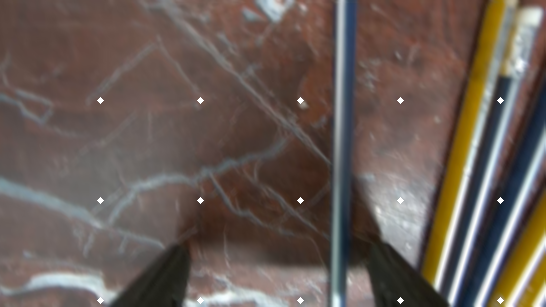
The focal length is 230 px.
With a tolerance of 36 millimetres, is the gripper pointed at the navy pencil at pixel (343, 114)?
No.

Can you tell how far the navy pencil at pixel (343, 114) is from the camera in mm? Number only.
82

